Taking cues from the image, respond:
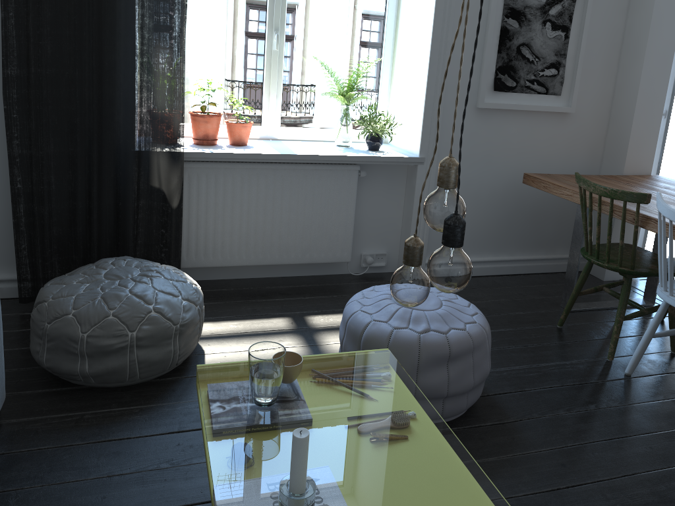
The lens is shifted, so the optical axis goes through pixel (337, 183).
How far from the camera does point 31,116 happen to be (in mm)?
2627

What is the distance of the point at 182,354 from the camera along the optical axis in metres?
2.32

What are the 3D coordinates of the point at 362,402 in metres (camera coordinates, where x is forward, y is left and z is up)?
(9.80, -0.43, -3.69)

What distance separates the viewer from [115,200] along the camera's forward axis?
9.39ft

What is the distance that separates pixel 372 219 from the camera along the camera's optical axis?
356 centimetres

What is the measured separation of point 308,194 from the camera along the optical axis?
3.30 metres

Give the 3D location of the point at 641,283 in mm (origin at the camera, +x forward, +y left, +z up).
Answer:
(3815, -1995, -656)

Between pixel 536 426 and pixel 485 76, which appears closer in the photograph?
pixel 536 426

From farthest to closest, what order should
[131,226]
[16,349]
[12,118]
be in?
[131,226], [12,118], [16,349]

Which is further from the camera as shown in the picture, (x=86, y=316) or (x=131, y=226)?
(x=131, y=226)

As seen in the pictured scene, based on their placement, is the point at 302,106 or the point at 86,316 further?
the point at 302,106

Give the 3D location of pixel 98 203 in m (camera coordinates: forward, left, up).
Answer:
(2.81, 1.16, -0.10)

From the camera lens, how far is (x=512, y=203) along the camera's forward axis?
3704mm

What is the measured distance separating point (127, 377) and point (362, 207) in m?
1.74

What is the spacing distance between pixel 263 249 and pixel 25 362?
51.7 inches

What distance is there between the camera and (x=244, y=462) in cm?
1024

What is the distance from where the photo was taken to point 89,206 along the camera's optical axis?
2802 mm

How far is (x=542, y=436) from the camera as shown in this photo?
2129 mm

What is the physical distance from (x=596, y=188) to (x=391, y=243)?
4.29 ft

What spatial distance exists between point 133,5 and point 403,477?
8844 millimetres

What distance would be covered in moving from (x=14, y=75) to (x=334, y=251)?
1874 mm

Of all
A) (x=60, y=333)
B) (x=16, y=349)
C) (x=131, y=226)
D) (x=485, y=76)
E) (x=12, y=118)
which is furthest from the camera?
(x=485, y=76)

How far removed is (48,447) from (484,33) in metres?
2.91
